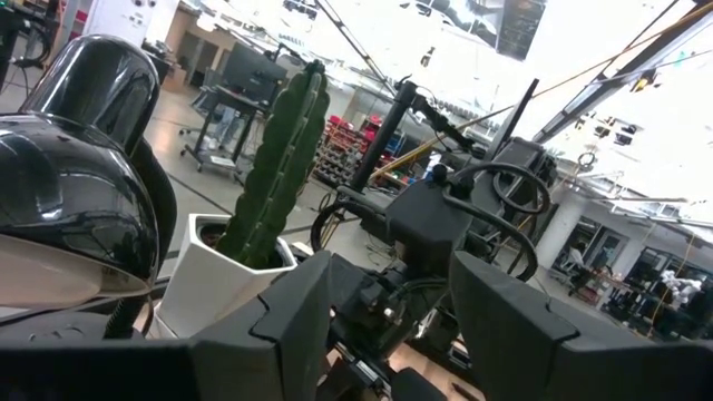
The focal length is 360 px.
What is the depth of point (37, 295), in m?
0.175
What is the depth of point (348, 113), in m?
4.546
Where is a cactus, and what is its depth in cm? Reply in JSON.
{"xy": [275, 178], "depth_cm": 39.4}
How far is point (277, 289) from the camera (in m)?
0.077
